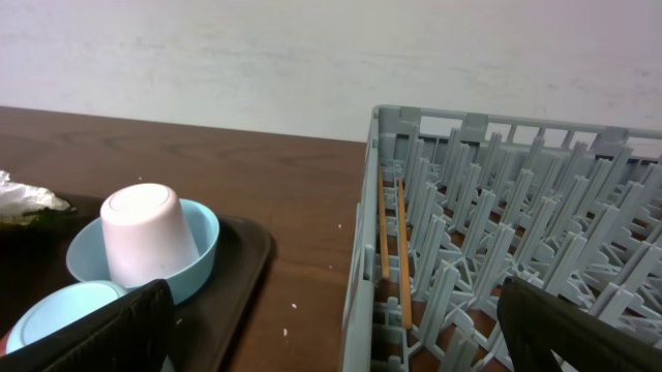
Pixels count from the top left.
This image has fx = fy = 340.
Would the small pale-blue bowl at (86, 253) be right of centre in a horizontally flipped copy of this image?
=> Yes
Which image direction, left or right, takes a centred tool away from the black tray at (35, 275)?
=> Right
